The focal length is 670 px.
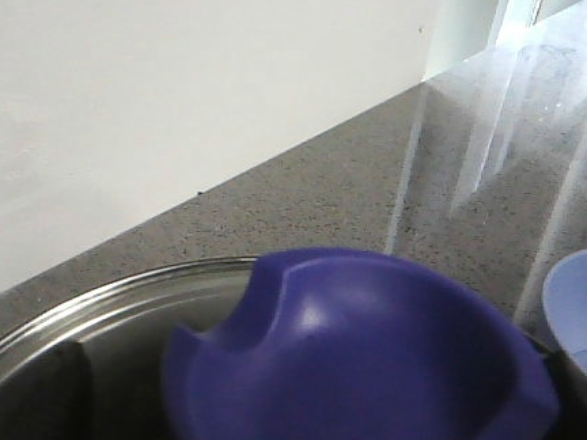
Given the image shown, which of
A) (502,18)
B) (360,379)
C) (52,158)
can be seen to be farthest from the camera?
(502,18)

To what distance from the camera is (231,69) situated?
458 mm

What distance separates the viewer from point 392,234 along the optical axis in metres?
0.482

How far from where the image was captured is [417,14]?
65.1 cm

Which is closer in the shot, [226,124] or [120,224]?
[120,224]

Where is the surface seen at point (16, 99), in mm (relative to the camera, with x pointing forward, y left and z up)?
(335, 136, 59)

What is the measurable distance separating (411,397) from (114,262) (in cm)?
33.0

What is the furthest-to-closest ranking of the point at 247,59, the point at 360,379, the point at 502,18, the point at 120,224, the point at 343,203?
the point at 502,18 > the point at 343,203 > the point at 247,59 > the point at 120,224 > the point at 360,379

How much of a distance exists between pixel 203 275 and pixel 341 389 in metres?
0.086

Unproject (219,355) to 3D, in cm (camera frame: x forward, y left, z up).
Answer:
(10.9, 1.2, -2.2)

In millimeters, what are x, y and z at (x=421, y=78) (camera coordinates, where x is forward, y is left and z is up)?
(727, -140, 155)

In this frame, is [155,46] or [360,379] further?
[155,46]

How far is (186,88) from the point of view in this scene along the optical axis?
0.430 meters

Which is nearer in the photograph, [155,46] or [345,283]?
[345,283]

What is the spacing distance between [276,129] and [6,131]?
0.785ft

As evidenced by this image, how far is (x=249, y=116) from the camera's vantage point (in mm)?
500

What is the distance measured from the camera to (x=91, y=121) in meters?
0.380

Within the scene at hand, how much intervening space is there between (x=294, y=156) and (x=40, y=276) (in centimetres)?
23.3

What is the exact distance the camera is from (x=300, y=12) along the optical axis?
1.618ft

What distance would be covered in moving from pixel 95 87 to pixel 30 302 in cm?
12.3

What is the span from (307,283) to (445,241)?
0.376 metres

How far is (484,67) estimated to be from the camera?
0.797 m

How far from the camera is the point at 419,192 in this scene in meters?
0.535
